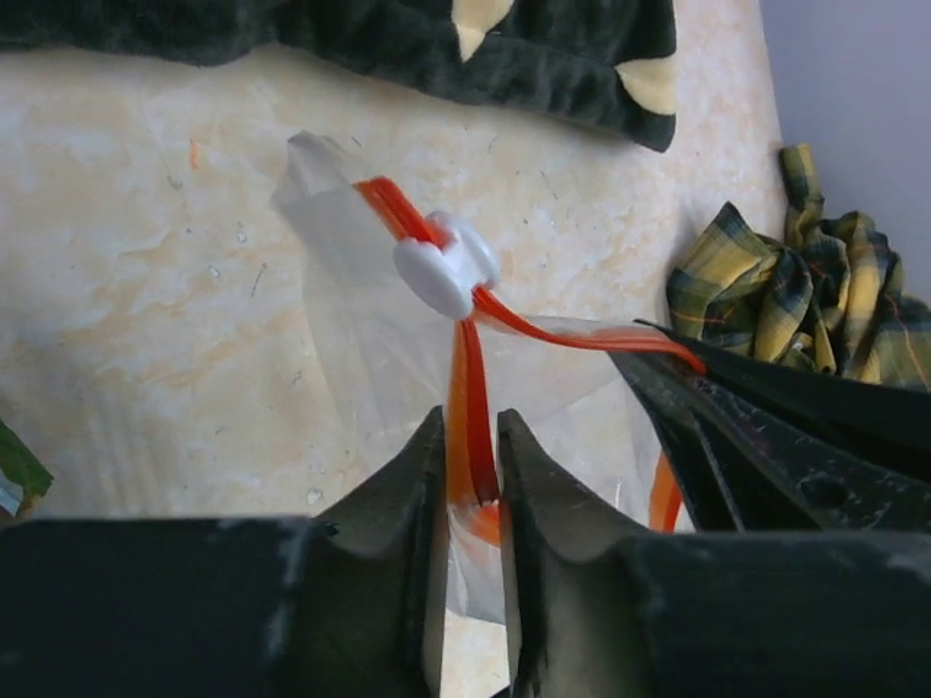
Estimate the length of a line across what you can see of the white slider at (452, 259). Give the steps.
True size ≈ 2.3 cm
Edges: (417, 295), (478, 234)
Size in the image = √((478 - 417)² + (295 - 234)²) = 86 px
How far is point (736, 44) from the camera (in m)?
0.592
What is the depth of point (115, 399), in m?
0.261
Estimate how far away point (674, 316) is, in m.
0.490
